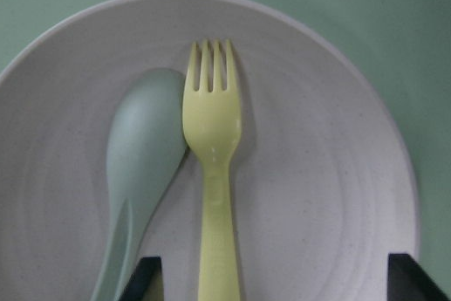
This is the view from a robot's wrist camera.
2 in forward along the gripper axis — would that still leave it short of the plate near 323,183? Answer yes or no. no
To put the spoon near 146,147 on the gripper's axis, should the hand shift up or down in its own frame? up
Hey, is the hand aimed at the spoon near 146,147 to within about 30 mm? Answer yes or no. no
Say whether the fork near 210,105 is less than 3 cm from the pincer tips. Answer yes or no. no
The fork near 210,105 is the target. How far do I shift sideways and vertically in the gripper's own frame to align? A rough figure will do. left: 0.03 m, up: 0.06 m
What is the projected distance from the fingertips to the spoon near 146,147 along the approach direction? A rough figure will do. 0.02 m
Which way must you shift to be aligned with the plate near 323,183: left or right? right
